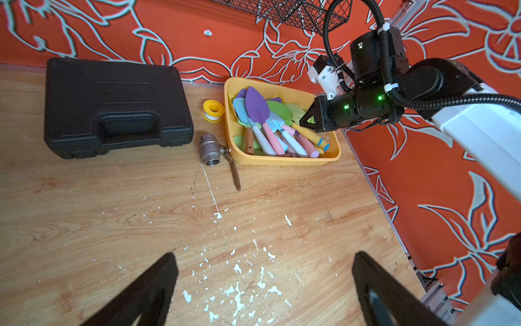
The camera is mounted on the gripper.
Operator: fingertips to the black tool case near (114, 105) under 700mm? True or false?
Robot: True.
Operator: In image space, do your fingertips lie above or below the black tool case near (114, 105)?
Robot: Below.
